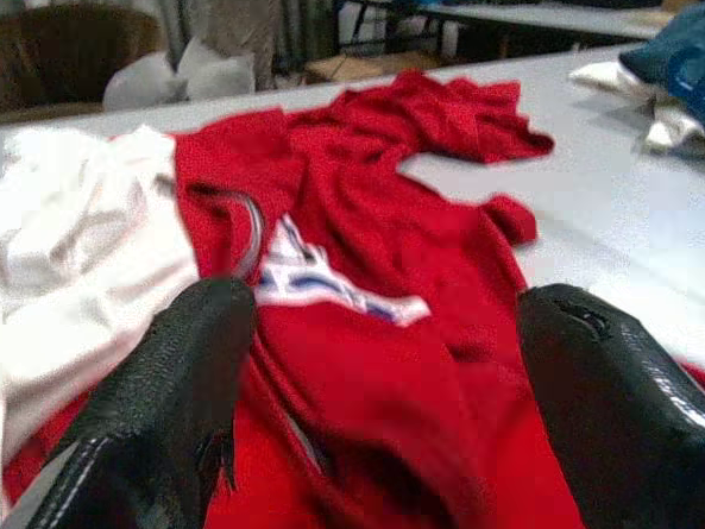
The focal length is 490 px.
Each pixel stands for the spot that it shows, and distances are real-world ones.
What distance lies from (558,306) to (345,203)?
0.685 feet

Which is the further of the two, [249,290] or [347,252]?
[347,252]

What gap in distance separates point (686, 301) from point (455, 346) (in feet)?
0.50

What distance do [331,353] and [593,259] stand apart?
7.92 inches

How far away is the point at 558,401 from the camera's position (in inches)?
3.26

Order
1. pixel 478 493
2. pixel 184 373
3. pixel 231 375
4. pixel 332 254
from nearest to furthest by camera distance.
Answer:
pixel 184 373
pixel 231 375
pixel 478 493
pixel 332 254

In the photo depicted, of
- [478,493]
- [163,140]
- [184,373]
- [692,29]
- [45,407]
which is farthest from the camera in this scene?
[692,29]

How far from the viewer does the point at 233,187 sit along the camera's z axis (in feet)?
0.81

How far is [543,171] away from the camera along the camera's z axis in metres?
0.41

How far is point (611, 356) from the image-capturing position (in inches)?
2.72

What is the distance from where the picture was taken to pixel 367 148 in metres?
0.38

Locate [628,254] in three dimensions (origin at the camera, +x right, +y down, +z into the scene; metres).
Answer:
(0.170, -0.006, 0.297)

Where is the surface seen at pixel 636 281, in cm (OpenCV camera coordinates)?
(16.1, 1.0, 27.3)

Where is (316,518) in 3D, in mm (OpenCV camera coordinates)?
(-9, 64, 120)

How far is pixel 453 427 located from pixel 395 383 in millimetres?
26

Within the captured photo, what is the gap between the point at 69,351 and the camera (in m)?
0.16

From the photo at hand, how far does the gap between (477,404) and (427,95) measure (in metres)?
0.40

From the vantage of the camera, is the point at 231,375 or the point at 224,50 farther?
the point at 224,50

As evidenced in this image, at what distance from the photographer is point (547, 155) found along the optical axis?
17.06 inches

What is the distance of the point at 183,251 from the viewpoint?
20.7 centimetres

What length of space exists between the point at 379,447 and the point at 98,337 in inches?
4.14

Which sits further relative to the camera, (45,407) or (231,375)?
(45,407)

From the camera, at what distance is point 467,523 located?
0.383ft
